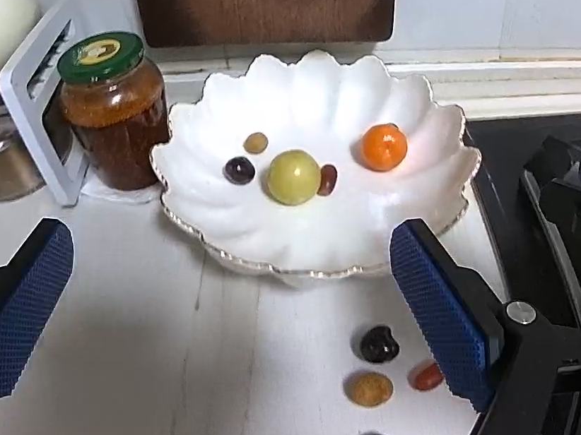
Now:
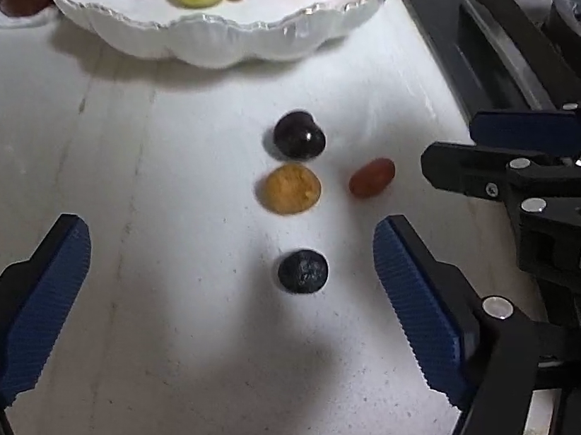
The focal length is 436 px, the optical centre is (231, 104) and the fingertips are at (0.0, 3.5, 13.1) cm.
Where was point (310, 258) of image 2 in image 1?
out of view
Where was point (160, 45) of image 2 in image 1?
[262, 261]
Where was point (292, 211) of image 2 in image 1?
[371, 404]
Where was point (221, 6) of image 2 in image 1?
[313, 203]
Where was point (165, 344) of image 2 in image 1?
out of view
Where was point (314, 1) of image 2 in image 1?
[394, 199]
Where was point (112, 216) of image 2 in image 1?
[233, 407]
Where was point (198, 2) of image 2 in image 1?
[293, 202]
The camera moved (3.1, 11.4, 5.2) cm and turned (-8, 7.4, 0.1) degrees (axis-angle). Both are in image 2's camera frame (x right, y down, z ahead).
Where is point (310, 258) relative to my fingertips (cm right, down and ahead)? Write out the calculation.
Same point in image 1: out of view, so can't triangulate
Estimated depth ≈ 18.6 cm
Right of the camera ≈ 3.6 cm
Down from the camera ≈ 7.0 cm
From the fingertips = (right, down, depth) − fingertips = (3.6, 7.0, 18.6) − (0.0, 3.5, 13.1) = (3.6, 3.5, 5.5) cm
Between the fingers? no
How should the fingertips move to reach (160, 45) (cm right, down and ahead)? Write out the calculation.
Same point in image 1: (262, 261)
Lens distortion: too large to triangulate
Estimated depth ≈ 25.1 cm
Right of the camera = (x − centre x) × depth / focal length = (160 − 231) × 25.1 / 436 = -4.1 cm
Down from the camera = (y − centre y) × depth / focal length = (45 − 104) × 25.1 / 436 = -3.4 cm
From the fingertips = (right, down, depth) − fingertips = (-4.1, -3.4, 25.1) − (0.0, 3.5, 13.1) = (-4.1, -6.9, 12.0) cm
Between the fingers? no
